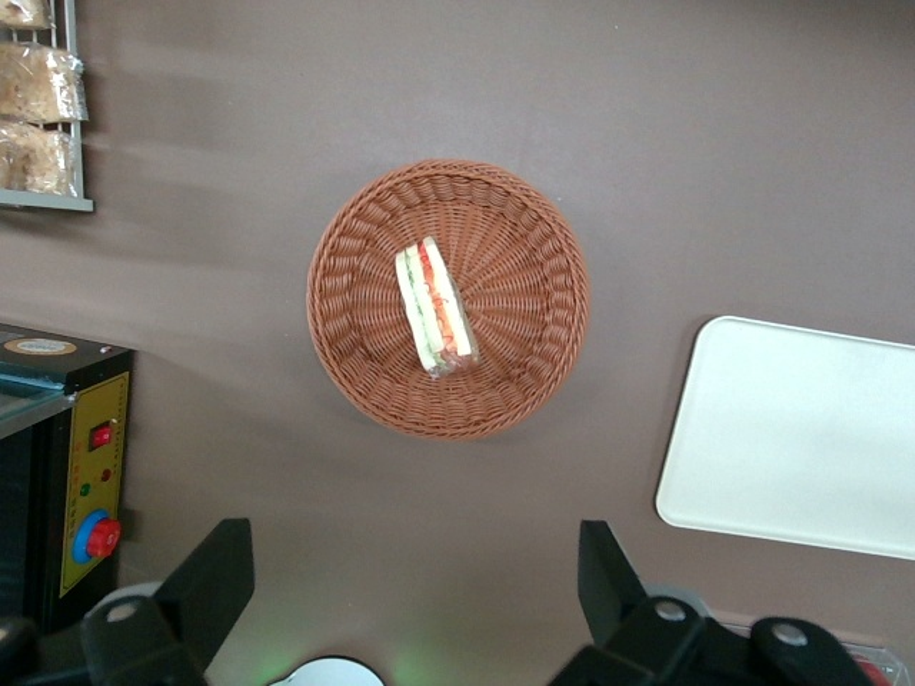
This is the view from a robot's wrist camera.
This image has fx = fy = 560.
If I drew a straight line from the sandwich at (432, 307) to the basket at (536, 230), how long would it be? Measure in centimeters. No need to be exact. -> 14
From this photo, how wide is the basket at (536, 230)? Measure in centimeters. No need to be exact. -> 29
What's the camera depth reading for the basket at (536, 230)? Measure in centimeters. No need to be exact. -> 58
